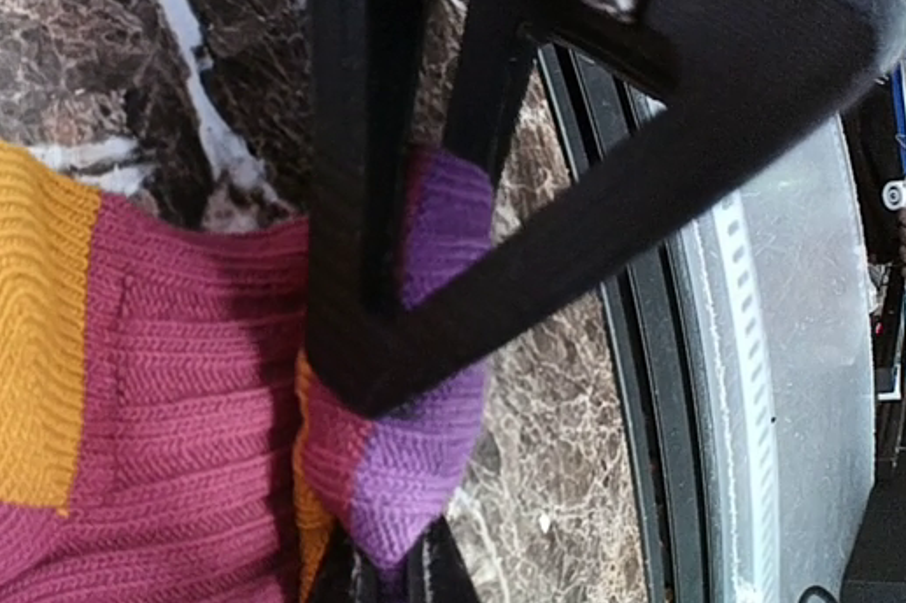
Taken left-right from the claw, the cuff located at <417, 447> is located 0.3 centimeters right.
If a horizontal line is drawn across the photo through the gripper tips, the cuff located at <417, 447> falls above it.
